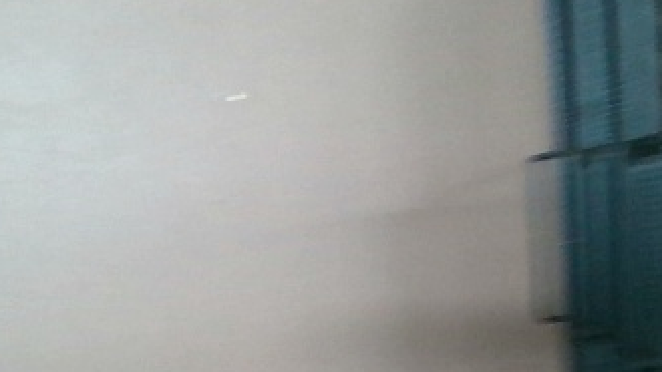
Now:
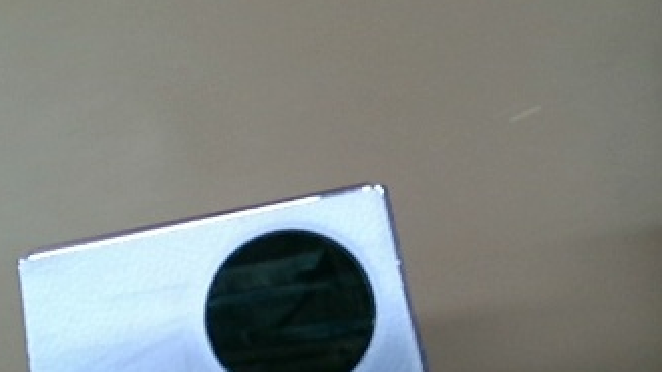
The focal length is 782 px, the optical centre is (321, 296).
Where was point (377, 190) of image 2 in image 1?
moved
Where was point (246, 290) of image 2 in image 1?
moved
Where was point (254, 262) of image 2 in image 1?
moved
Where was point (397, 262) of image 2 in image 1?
moved
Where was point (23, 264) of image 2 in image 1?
moved
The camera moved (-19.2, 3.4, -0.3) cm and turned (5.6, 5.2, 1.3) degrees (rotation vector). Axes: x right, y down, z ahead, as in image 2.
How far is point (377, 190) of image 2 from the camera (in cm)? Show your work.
In image 1: it moved, so can't triangulate
Depth: about 14.6 cm
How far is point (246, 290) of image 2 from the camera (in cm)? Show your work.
In image 1: it moved, so can't triangulate
Depth: about 14.4 cm
